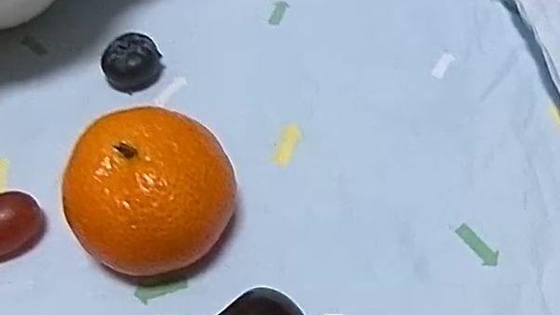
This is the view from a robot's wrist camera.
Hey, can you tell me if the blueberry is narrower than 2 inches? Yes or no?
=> yes
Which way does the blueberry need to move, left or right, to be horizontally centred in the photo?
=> right
